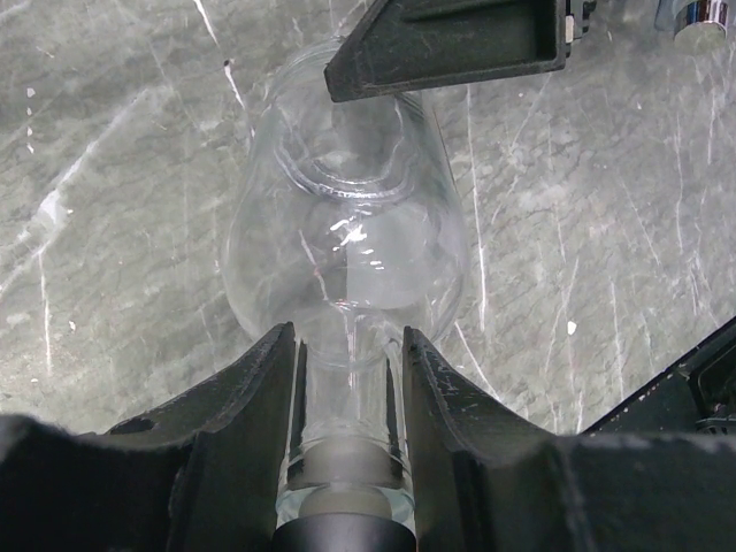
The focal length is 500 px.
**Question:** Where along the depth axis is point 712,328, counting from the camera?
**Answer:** about 436 millimetres

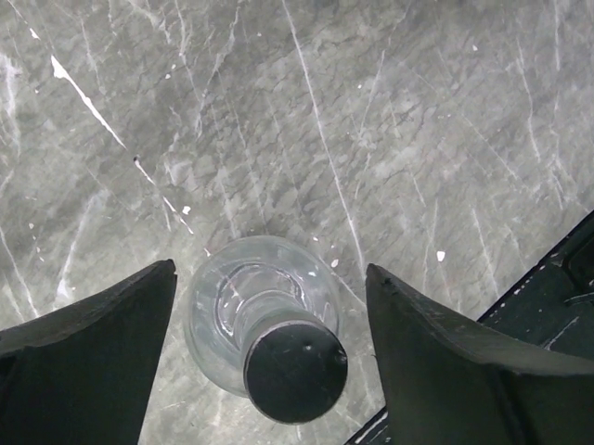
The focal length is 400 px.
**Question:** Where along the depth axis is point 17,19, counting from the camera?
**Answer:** about 337 millimetres

